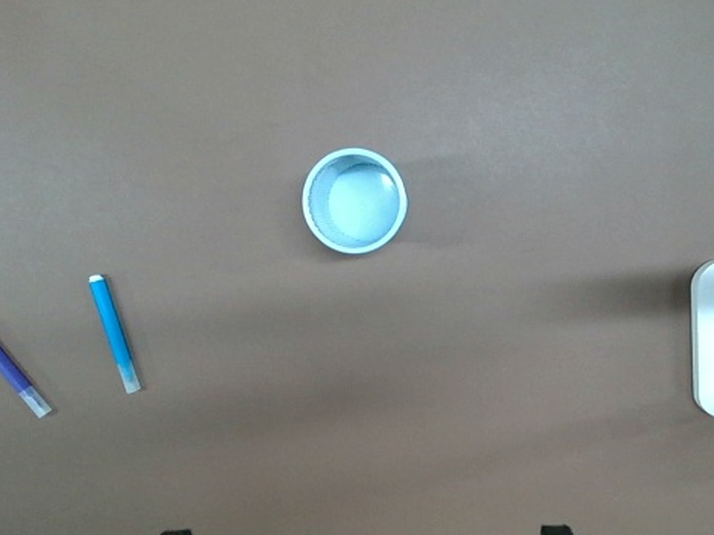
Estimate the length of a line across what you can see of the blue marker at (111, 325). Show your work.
Real size ≈ 13.1 cm
Edge pixels: (95, 276), (133, 391)
Apparent size = √((133 - 95)² + (391 - 276)²) = 121 px
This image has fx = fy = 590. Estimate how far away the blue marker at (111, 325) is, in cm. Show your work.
Distance = focal length × real size / apparent size = 590 × 13.1 / 121 = 63.9 cm
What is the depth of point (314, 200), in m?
0.535
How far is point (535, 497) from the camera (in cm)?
66.6
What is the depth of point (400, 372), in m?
0.640
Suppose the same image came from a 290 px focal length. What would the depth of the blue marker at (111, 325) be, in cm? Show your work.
Distance = focal length × real size / apparent size = 290 × 13.1 / 121 = 31.4 cm
